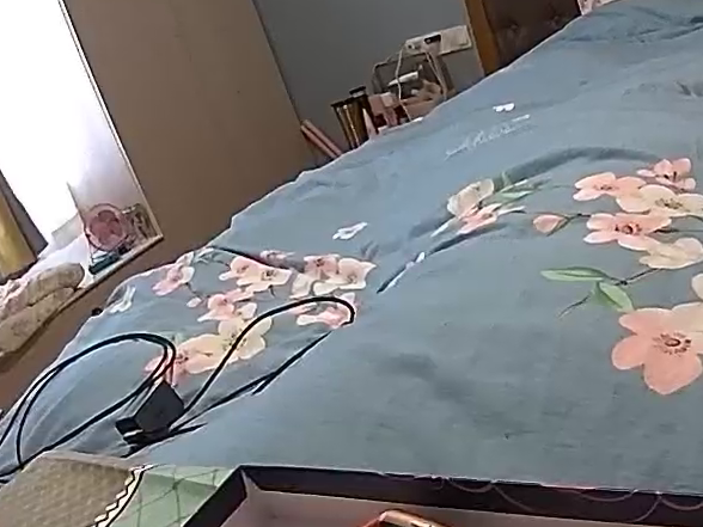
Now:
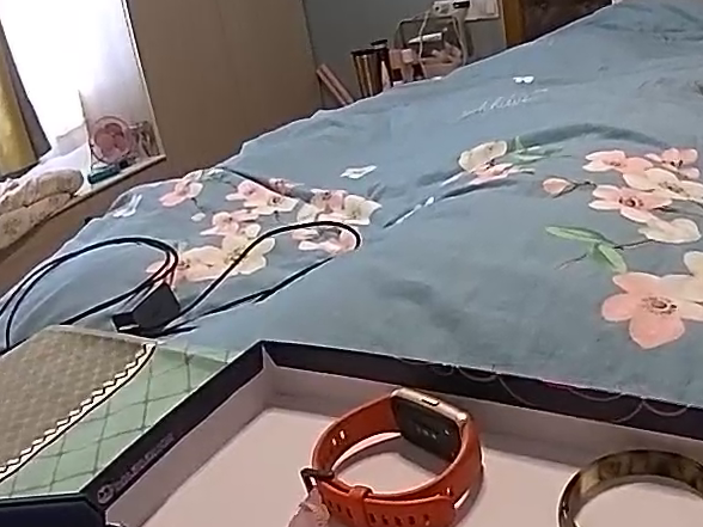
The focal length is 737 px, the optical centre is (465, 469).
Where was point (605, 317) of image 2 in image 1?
[617, 366]
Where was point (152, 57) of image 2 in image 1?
[133, 140]
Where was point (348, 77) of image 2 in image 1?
[332, 129]
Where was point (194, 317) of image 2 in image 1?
[197, 413]
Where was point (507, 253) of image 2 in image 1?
[504, 308]
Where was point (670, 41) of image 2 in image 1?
[645, 43]
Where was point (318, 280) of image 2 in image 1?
[316, 361]
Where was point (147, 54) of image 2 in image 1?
[128, 137]
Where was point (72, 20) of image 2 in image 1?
[48, 114]
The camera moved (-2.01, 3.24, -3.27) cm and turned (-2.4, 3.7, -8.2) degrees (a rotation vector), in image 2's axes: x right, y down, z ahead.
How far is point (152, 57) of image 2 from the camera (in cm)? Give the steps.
Match in image 1: (133, 140)
Lens distortion: too large to triangulate
Depth ≈ 204.1 cm
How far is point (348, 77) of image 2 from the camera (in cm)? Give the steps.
Match in image 1: (332, 129)
Lens distortion: too large to triangulate
Depth ≈ 263.1 cm
